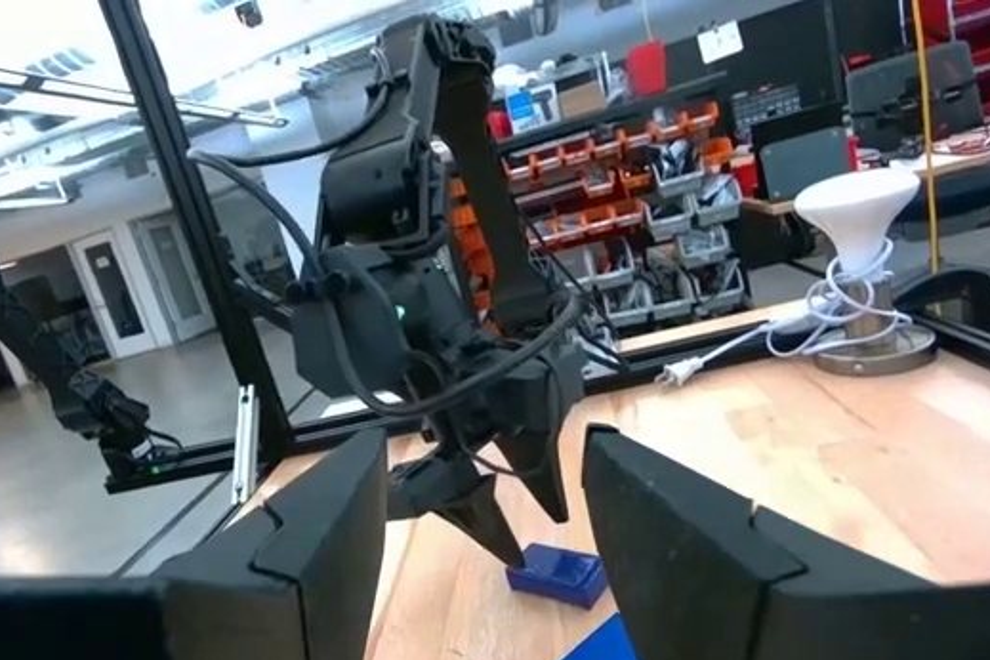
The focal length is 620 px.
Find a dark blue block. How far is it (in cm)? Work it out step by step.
Location: (563, 575)
Edges: (552, 597), (564, 549)
Span in the image = √((564 - 552)² + (597 - 549)²) = 49 px
Real span ≈ 3.4 cm
Distance from the camera = focal length · real span / span in the image = 620 · 3.4 / 49 = 43.0 cm
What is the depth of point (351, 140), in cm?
38.5
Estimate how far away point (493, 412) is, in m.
0.367
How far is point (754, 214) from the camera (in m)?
2.117
